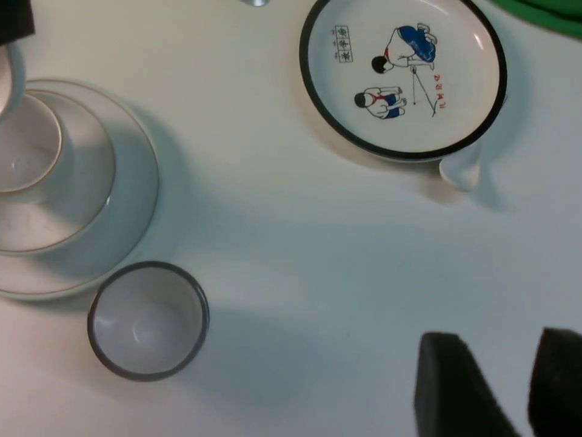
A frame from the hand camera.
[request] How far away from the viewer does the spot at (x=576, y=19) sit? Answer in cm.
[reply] 55.3 cm
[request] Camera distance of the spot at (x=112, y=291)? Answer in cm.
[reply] 36.6 cm
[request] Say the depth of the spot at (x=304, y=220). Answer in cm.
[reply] 47.2 cm
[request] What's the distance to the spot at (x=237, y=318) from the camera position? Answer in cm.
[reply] 44.3 cm
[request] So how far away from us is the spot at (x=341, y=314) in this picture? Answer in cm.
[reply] 45.3 cm
